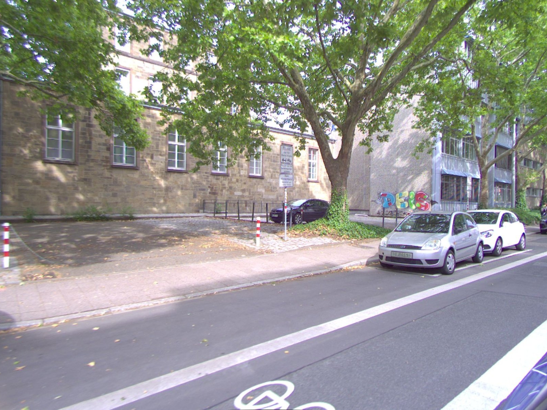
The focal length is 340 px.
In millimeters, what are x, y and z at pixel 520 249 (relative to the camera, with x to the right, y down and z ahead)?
(8870, 1530, 12286)

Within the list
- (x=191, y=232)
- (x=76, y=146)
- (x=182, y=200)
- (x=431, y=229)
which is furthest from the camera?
(x=182, y=200)

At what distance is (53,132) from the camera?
1957 centimetres

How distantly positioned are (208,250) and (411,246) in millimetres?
5460

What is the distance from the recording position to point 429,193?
2797 cm

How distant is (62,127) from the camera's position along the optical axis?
19.7 meters

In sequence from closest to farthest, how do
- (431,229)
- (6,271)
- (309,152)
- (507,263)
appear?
(6,271)
(431,229)
(507,263)
(309,152)

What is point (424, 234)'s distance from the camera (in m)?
8.04

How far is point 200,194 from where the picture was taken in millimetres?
25447

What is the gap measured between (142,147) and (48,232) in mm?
7606

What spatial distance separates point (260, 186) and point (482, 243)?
68.8ft

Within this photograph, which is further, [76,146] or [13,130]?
[76,146]

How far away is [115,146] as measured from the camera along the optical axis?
21772 mm

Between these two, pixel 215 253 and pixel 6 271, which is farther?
pixel 215 253

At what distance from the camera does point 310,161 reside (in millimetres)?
33540

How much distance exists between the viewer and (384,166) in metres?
31.2

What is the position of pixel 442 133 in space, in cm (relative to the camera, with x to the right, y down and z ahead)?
(1363, -560, 2744)

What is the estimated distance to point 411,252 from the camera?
7.81m

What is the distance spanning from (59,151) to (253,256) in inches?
648

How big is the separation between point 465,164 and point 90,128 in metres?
30.1

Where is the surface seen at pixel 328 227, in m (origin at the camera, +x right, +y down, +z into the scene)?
(2.11, 0.81, 13.08)

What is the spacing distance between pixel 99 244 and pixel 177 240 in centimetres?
234

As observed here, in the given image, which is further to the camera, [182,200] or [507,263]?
[182,200]
